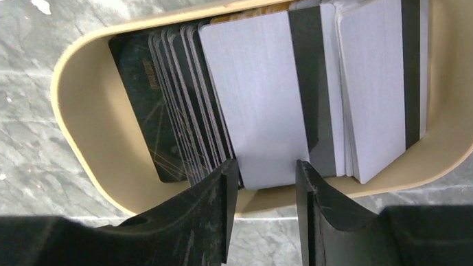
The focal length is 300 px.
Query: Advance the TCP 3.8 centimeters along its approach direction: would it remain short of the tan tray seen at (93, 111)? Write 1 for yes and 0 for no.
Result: 0
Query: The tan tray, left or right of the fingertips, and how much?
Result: Left by 8.5 centimeters
